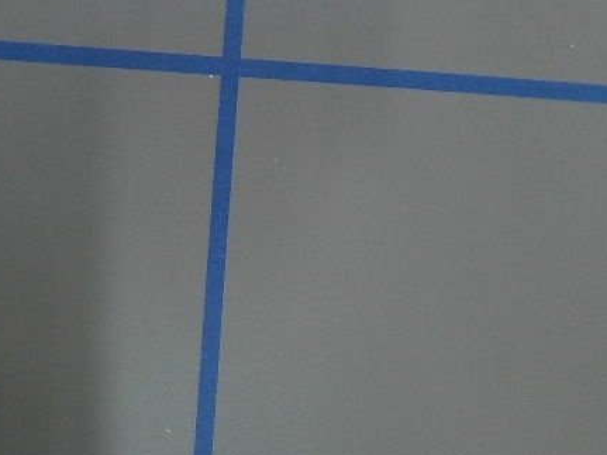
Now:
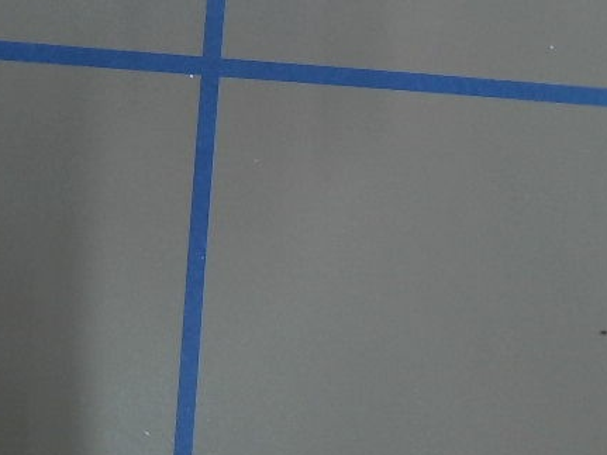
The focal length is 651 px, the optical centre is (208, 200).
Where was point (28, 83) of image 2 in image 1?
[50, 84]
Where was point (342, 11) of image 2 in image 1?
[362, 11]
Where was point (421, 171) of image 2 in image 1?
[441, 170]
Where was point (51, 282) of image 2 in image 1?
[73, 281]
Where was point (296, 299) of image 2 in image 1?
[316, 298]
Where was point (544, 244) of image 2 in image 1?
[564, 243]
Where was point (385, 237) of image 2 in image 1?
[404, 236]
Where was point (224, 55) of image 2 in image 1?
[244, 55]
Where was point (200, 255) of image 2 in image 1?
[220, 254]
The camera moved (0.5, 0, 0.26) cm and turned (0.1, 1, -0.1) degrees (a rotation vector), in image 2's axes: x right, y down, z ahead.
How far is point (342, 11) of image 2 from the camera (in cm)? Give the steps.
Match in image 1: (362, 11)
Lens distortion: small
With the camera's turn undone = (362, 11) rotated by (-0.1, -1, 0.1) degrees = (350, 13)
Disparity in x = 350 - 342 = 8 px, too small to triangulate
Depth by eye ≈ 35.2 cm
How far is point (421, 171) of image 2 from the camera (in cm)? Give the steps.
Match in image 1: (441, 170)
Lens distortion: small
With the camera's turn undone = (441, 170) rotated by (-0.1, -1, 0.1) degrees = (428, 172)
Disparity in x = 428 - 421 = 7 px, too small to triangulate
Depth by eye ≈ 35.7 cm
